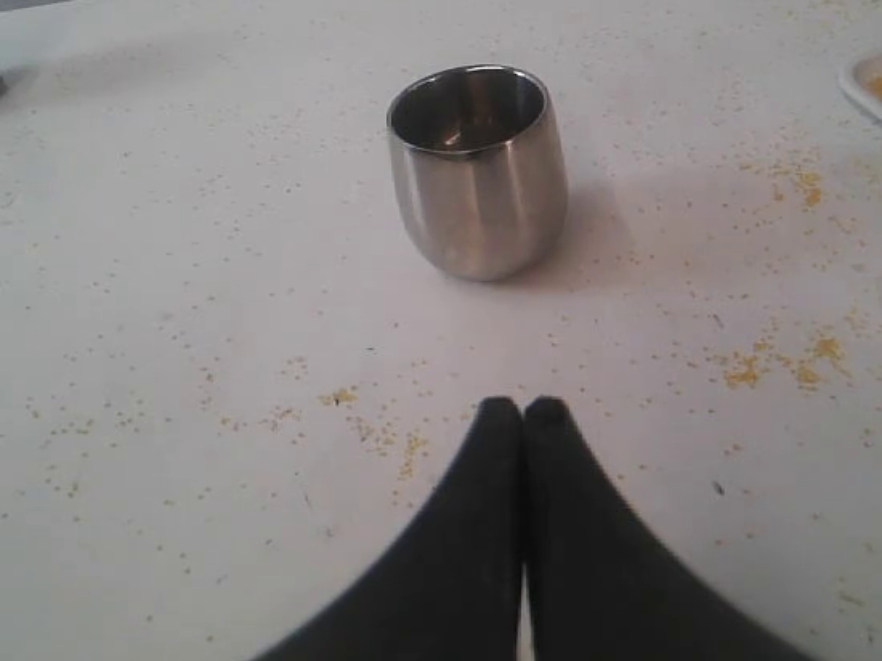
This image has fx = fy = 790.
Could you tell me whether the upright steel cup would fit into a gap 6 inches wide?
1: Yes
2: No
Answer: 1
